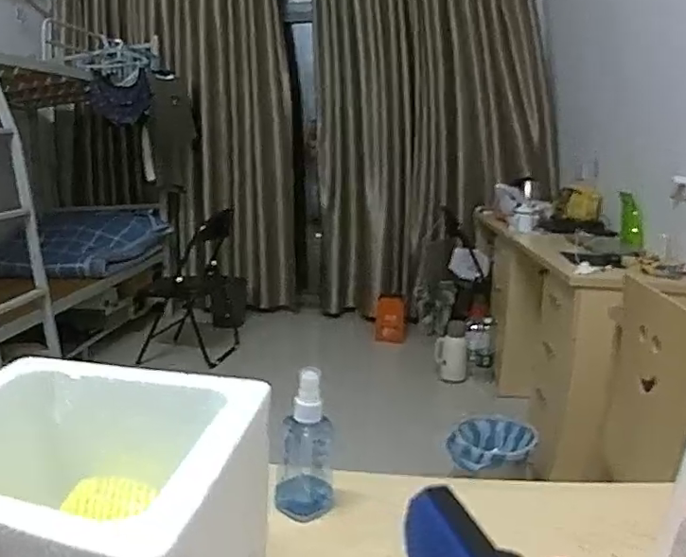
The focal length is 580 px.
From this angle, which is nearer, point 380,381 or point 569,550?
point 569,550

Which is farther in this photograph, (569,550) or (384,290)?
(384,290)

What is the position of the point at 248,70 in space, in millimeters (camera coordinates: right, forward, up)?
(-538, 3477, 1316)

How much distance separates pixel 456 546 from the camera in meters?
0.099

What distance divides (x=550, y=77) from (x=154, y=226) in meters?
2.661

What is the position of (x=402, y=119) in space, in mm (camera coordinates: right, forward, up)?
(396, 3461, 958)

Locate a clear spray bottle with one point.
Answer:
[306, 457]

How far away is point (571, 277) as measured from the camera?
1559 mm

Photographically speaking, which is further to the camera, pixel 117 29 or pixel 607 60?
pixel 117 29

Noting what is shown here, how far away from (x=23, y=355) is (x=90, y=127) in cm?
213.4

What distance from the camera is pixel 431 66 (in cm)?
337.7

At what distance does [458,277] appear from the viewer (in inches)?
118.05

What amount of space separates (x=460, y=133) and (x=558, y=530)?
3248 mm

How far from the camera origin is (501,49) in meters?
3.334

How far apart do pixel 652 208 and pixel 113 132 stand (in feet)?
10.620

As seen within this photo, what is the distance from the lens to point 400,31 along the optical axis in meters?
3.360

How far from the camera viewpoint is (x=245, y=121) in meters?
3.538

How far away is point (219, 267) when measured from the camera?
3.541 m

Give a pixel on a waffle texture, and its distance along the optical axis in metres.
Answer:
(111, 498), 0.305 metres
